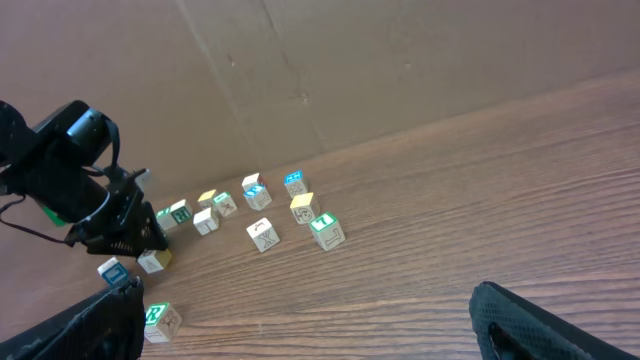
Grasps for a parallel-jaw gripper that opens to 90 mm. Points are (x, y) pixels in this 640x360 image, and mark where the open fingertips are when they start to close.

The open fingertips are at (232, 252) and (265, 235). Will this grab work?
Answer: No

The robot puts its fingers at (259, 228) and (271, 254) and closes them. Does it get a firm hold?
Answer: Yes

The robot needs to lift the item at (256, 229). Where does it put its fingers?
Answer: [[249, 250], [282, 230]]

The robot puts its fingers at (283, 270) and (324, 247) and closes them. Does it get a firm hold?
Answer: No

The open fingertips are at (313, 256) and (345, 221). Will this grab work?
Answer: Yes

